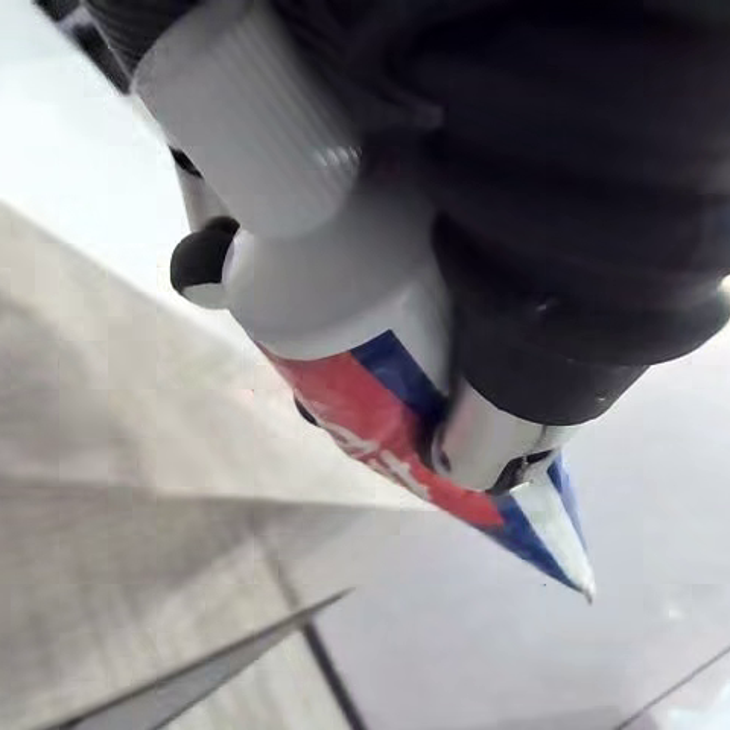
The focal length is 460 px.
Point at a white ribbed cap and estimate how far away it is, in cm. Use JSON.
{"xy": [224, 82], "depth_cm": 6.0}
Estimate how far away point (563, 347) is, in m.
0.065
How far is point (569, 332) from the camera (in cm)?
6.3
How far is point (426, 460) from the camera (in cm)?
10.6
